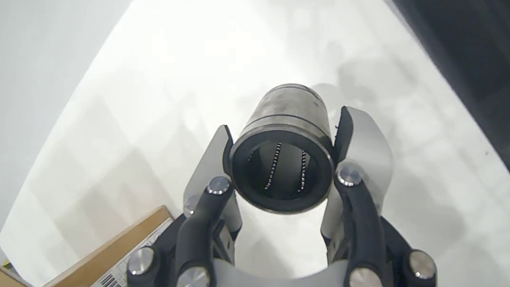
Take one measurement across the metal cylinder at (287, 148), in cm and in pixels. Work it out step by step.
Actual span ≈ 4.4 cm
Edge pixels: (230, 154), (331, 144)
Span in the image = √((331 - 230)² + (154 - 144)²) = 101 px
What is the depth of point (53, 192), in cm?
41.0
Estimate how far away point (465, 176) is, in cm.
21.8
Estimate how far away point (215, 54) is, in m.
0.261
